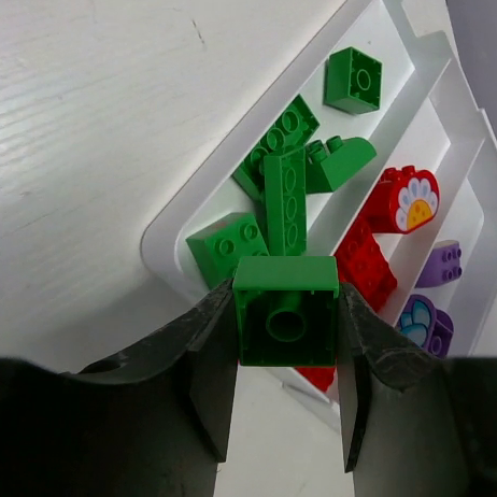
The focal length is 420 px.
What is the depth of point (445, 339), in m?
0.314
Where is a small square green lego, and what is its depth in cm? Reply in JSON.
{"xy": [286, 295], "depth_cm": 12.9}
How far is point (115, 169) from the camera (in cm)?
19.2
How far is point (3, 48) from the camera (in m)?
0.162
